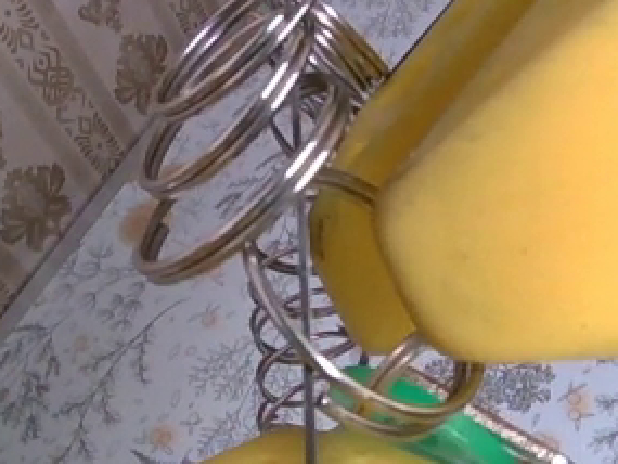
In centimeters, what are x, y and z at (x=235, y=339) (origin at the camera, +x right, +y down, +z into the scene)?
(-4.6, 6.5, 52.9)

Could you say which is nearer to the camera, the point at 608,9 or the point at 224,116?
the point at 608,9

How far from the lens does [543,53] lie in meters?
0.057

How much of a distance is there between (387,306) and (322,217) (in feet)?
0.039

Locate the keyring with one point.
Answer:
[298,107]

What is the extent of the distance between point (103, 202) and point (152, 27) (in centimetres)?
15.0

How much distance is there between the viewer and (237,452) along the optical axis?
86mm

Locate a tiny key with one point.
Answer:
(434, 404)

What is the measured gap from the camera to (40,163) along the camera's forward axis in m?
0.611

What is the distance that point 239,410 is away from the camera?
1.638 feet

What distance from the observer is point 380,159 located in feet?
0.284

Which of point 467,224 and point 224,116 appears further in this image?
point 224,116

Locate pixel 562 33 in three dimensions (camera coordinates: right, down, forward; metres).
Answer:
(0.017, -0.013, 0.056)

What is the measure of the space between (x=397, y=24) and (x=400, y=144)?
0.596 metres

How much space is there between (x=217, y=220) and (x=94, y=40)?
16.9 cm

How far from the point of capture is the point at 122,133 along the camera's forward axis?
67.3 centimetres

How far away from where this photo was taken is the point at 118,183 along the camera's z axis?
0.641 metres

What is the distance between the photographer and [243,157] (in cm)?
61.7

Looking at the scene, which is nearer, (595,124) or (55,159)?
(595,124)
